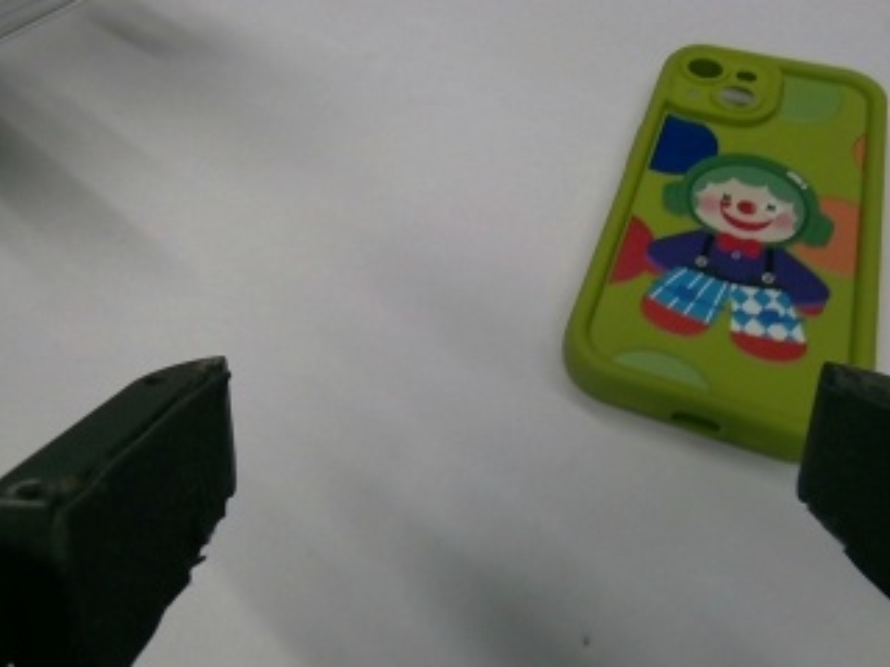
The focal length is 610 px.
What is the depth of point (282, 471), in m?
0.15
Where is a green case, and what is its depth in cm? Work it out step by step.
Location: (727, 295)
Edges: (616, 199), (877, 286)
Span in pixels = √((877 − 616)² + (286 − 199)²) = 275 px
True span ≈ 7.5 cm
Distance = focal length × true span / span in pixels = 610 × 7.5 / 275 = 16.6 cm
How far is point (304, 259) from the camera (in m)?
0.19
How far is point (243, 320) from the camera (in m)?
0.18
